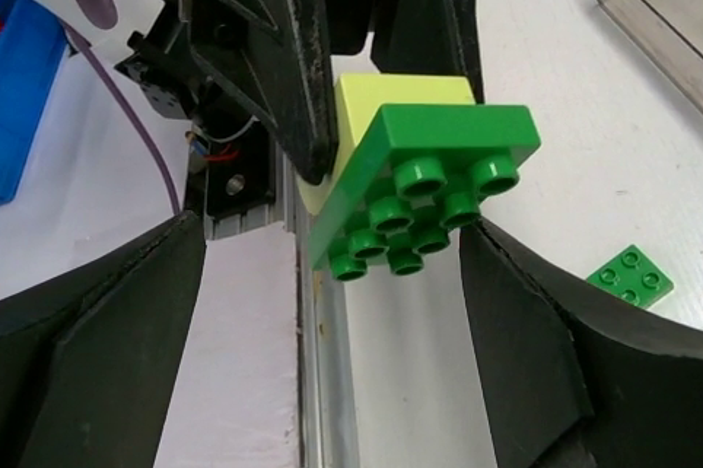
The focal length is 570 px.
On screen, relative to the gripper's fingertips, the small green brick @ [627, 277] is lower.
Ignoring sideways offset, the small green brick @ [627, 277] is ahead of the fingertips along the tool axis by 0.078 m.
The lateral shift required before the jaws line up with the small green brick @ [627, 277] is 0.166 m right.
